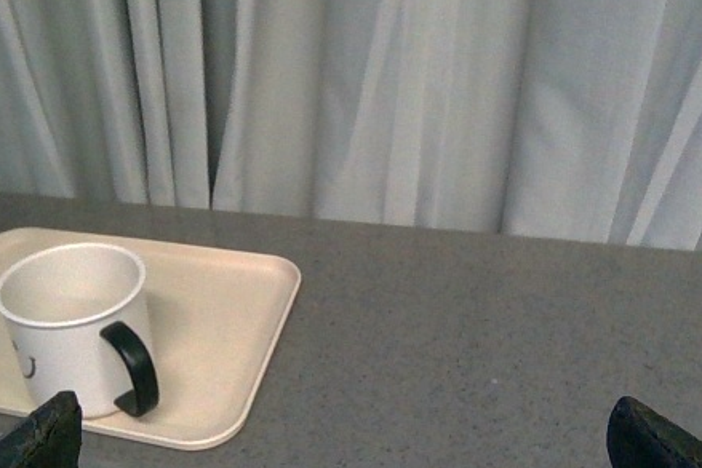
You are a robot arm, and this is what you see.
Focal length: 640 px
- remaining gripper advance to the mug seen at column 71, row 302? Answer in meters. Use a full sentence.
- The mug seen at column 71, row 302 lies ahead of the gripper tips, along the gripper axis, by 0.313 m.
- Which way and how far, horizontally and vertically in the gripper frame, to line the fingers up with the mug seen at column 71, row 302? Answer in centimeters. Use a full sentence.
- To line the gripper up with the mug seen at column 71, row 302 in its own frame, it should move 17.1 cm to the left and 18.2 cm down.
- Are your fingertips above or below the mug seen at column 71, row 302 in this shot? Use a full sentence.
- In the shot, the fingertips are below the mug seen at column 71, row 302.
